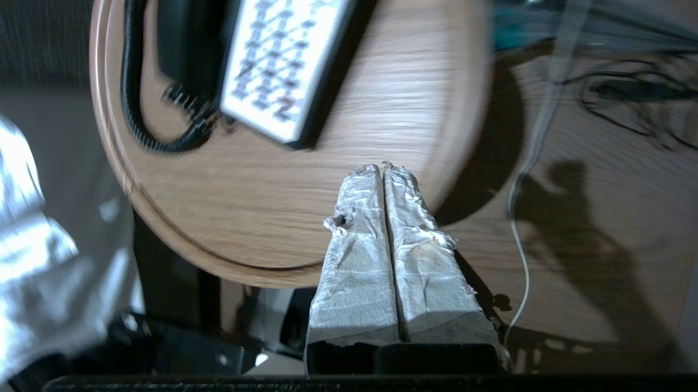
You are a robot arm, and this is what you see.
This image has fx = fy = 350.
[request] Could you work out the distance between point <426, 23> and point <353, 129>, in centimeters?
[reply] roughly 9.5 centimeters
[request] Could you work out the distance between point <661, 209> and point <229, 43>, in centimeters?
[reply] roughly 82.0 centimeters
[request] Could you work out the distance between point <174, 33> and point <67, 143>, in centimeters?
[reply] roughly 53.1 centimeters
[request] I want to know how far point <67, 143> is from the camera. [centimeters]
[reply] roughly 62.6 centimeters
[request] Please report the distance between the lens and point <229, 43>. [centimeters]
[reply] roughly 27.3 centimeters
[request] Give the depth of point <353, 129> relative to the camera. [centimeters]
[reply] roughly 29.0 centimeters
